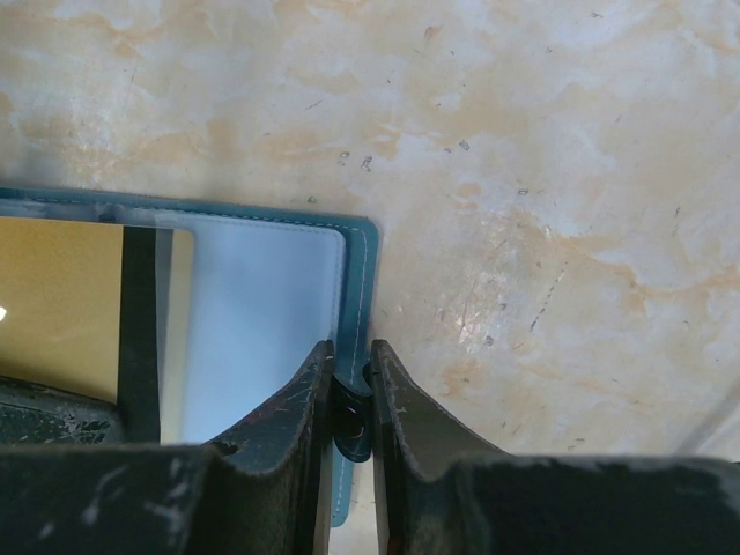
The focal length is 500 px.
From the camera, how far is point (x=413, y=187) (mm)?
It's roughly 147 mm from the lens.

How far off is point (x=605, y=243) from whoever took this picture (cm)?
It's 15.3 cm away.

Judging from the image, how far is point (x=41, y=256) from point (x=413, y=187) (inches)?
Approximately 4.1 in.

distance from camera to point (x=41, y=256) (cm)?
Close to 13.2 cm.

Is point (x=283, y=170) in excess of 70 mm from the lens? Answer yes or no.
Yes.

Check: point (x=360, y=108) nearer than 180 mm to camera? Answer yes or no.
Yes.

